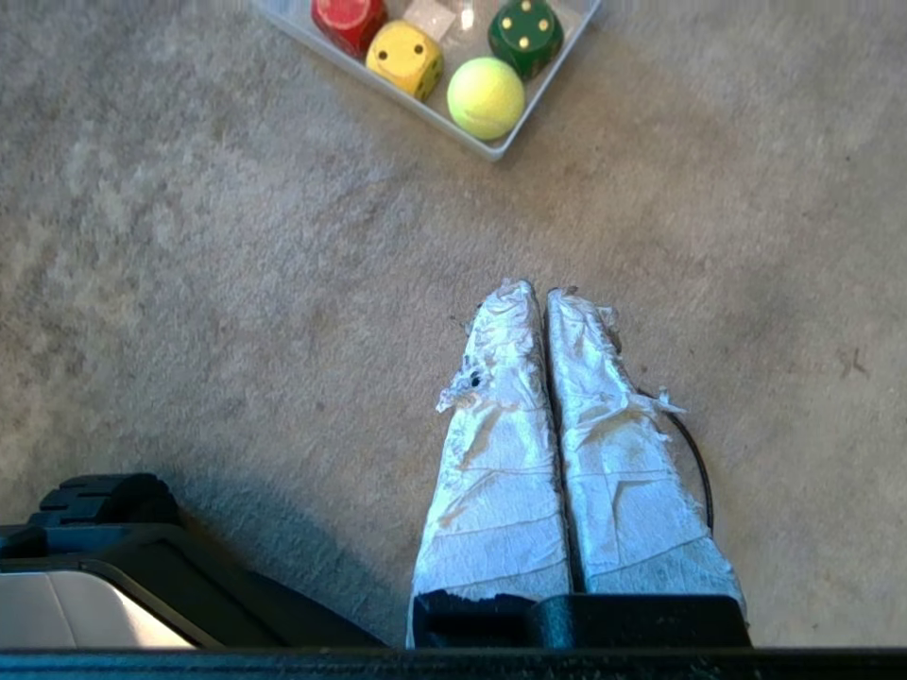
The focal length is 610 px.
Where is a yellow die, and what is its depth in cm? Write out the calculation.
Position in the image: (404, 59)
Endpoints: (375, 35), (439, 78)
Span in pixels = √((439 - 375)² + (78 - 35)²) = 77 px
True span ≈ 6.2 cm
Distance from the camera = focal length · true span / span in pixels = 610 · 6.2 / 77 = 49.1 cm
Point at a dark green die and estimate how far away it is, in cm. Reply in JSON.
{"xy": [524, 35], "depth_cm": 49.7}
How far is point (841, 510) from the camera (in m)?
0.559
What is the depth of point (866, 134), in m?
0.551
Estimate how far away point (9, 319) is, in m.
0.562
